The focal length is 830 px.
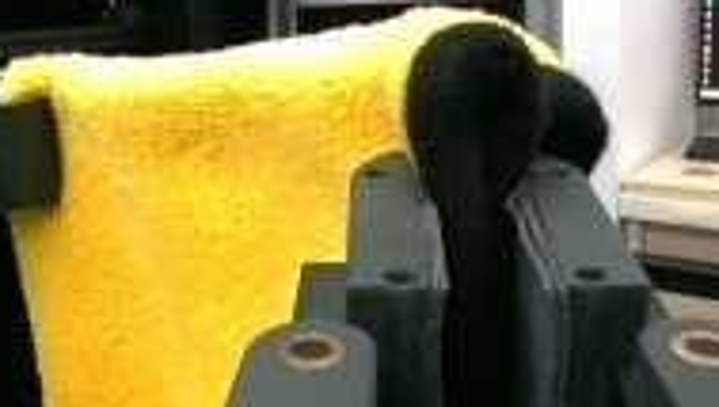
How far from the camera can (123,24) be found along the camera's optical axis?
1.488 metres

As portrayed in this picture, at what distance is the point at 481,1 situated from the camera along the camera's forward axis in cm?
144.5

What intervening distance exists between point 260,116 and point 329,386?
0.343 feet

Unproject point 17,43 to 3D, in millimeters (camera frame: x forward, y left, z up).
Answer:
(1329, 546, 257)

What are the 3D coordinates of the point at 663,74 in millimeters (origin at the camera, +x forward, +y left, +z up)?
(1519, -571, 243)

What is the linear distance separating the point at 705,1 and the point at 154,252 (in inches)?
66.63

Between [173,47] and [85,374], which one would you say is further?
[173,47]

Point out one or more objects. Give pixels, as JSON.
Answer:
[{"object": "black hem", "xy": [481, 135]}]

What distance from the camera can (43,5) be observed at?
55.80 inches

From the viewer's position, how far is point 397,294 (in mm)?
75

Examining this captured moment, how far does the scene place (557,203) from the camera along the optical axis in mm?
93

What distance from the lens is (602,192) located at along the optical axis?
4.584 feet

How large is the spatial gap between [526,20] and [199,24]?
1.929 feet

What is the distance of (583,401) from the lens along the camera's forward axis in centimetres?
7.9

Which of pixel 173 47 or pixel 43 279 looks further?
pixel 173 47

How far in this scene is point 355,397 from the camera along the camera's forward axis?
64 millimetres

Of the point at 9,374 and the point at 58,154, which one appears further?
the point at 9,374
